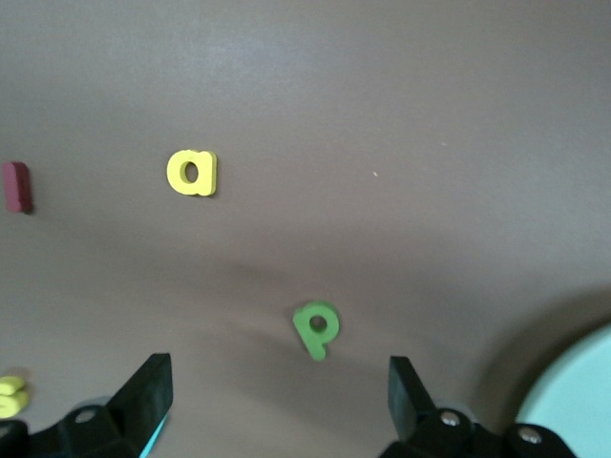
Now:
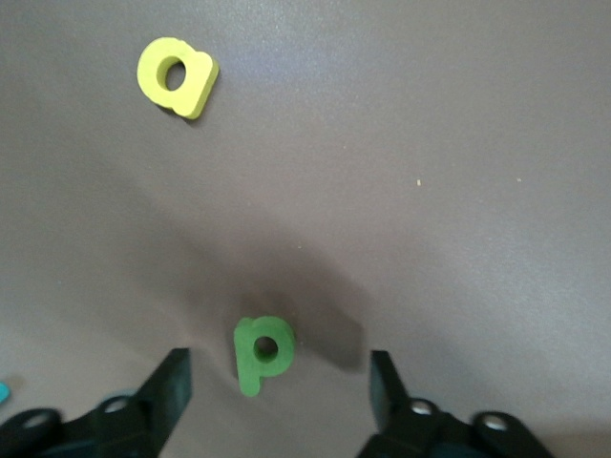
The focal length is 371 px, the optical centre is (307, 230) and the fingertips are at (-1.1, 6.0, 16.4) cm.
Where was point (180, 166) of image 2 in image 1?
[216, 226]
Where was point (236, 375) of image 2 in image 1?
[305, 348]
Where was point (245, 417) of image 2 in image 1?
[323, 376]
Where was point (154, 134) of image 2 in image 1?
[190, 212]
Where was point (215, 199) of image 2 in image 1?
[245, 238]
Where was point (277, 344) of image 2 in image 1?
[325, 318]
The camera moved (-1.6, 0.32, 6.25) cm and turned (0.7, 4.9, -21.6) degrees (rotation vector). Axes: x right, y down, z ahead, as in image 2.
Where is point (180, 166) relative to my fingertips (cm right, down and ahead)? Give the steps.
Same point in image 1: (216, 226)
Lens distortion: small
Without the rotation = (216, 226) rotated by (-0.7, -4.9, 21.6) degrees = (190, 190)
Disparity in y = 190 - 166 = 24 px
Pixels from centre = 190 - 230 = -40 px
Depth = (focal length * move down - pixels from centre * move ahead) / disparity = (371 * 0.32 - (-40) * 6.25) / 24 = (118.72 - (-250)) / 24 = 368.72 / 24 = 15.4 cm
Right of the camera = (x - centre x) * depth / focal length = (180 - 307) * 15.4 / 371 = -5.3 cm
Down from the camera = (y - centre y) * depth / focal length = (166 - 230) * 15.4 / 371 = -2.7 cm
From the fingertips = (right, down, depth) - fingertips = (-5.3, -2.7, 15.4) - (-1.1, 6.0, 16.4) = (-4.2, -8.7, -1.0) cm
Between the fingers? no
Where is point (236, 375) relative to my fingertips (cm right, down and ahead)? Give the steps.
Same point in image 1: (305, 348)
Lens distortion: small
Without the rotation = (305, 348) rotated by (-0.7, -4.9, 21.6) degrees = (229, 339)
Disparity in y = 339 - 375 = -36 px
Pixels from centre = 339 - 230 = 109 px
Depth = (focal length * move down - pixels from centre * move ahead) / disparity = (371 * 0.32 - 109 * 6.25) / (-36) = (118.72 - 681.25) / (-36) = -562.53 / (-36) = 15.6 cm
Right of the camera = (x - centre x) * depth / focal length = (236 - 307) * 15.6 / 371 = -3.0 cm
Down from the camera = (y - centre y) * depth / focal length = (375 - 230) * 15.6 / 371 = 6.1 cm
From the fingertips = (right, down, depth) - fingertips = (-3.0, 6.1, 15.6) - (-1.1, 6.0, 16.4) = (-1.9, 0.1, -0.8) cm
Between the fingers? yes
